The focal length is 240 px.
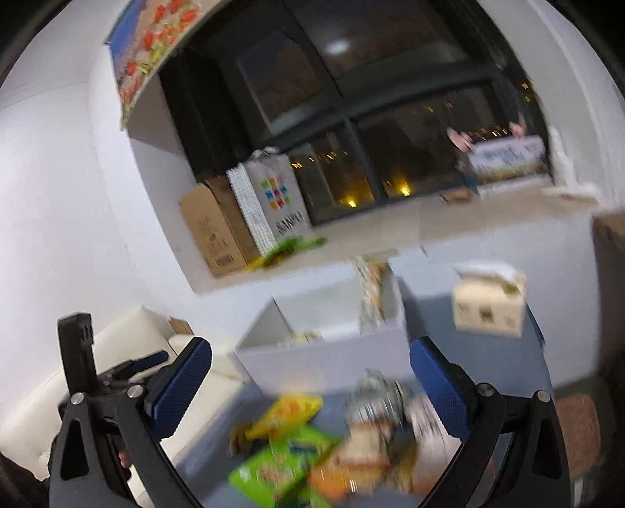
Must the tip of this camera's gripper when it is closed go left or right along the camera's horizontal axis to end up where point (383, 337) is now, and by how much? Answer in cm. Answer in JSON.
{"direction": "right", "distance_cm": 10.0}

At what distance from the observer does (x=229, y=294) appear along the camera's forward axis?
2.756 feet

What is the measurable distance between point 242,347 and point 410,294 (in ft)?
1.270

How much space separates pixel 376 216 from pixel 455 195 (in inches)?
12.49

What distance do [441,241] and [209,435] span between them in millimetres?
609

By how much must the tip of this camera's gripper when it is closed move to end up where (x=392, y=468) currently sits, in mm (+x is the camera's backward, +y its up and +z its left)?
(-65, -192, -97)

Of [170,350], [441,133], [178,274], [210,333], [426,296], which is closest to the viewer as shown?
[426,296]

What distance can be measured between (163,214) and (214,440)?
2.935 feet

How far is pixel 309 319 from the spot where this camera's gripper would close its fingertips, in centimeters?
43.9

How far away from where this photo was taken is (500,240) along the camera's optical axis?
1.220 feet

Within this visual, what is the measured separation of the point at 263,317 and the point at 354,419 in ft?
1.002

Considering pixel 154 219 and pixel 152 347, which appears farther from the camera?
pixel 152 347

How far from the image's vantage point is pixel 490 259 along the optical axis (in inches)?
15.59

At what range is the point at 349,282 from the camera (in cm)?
50.5

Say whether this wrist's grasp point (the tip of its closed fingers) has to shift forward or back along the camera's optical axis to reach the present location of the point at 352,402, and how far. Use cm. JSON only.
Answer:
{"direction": "forward", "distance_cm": 15.2}

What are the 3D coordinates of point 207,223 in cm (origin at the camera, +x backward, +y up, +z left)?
(-91.8, 19.4, 41.6)

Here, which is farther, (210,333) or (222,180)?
(210,333)

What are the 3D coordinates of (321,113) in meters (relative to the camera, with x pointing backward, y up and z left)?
(-0.888, 0.688, -0.060)

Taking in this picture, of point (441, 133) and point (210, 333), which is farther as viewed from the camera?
point (210, 333)

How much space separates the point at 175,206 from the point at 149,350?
789 millimetres

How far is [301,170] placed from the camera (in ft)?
3.608

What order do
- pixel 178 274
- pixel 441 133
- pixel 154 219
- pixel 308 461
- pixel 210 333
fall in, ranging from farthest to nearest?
pixel 210 333, pixel 178 274, pixel 154 219, pixel 441 133, pixel 308 461

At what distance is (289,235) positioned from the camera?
1029mm

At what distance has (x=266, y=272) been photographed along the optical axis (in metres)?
0.765

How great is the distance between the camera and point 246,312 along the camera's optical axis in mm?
842

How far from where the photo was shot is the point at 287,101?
1.051 meters

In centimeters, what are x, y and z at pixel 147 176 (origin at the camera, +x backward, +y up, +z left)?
(-81.7, 41.1, 69.9)
